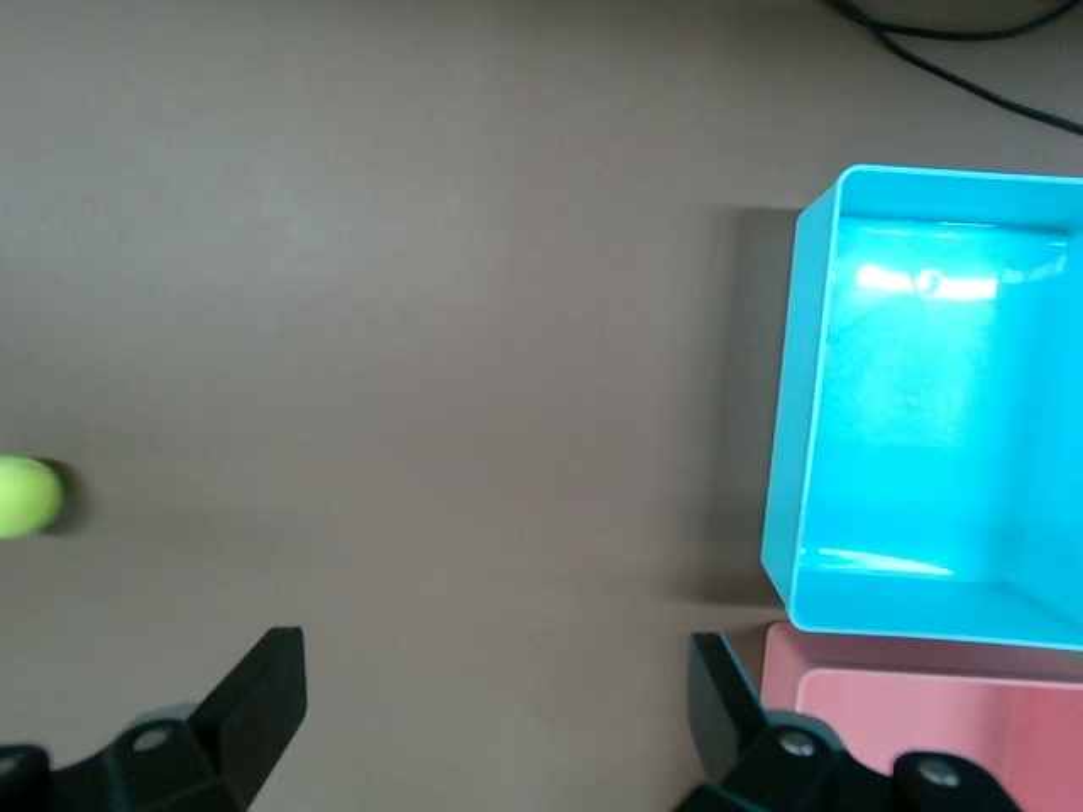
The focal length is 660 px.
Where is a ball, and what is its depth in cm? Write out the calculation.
Pixel: (22, 496)
Endpoints: (32, 459), (32, 533)
Apparent size = 533 - 459 = 74 px
True size ~ 6.1 cm
Distance from the camera = focal length * true size / apparent size = 660 * 6.1 / 74 = 54.4 cm
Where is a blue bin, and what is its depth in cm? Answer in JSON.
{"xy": [796, 425], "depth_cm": 48.6}
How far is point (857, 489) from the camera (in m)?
0.55
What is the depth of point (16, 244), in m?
0.54
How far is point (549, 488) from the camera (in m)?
0.55
